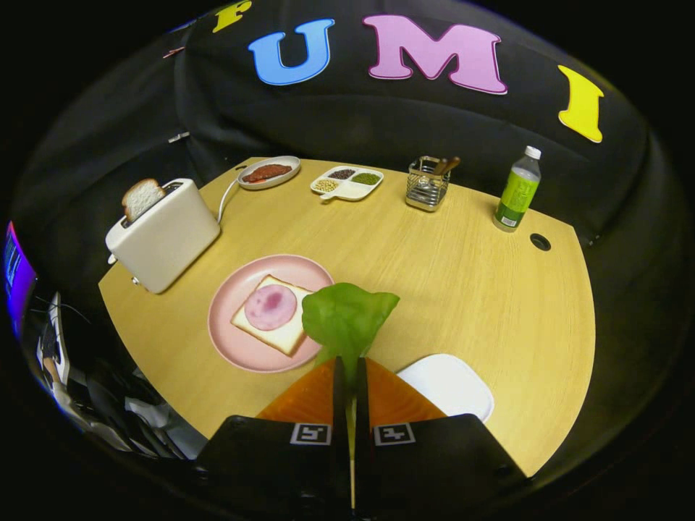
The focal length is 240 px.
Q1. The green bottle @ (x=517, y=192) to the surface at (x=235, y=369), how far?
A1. 579 mm.

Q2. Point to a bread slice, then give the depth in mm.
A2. (x=289, y=333), 282 mm

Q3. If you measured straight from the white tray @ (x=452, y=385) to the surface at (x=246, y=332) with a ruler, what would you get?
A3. 285 mm.

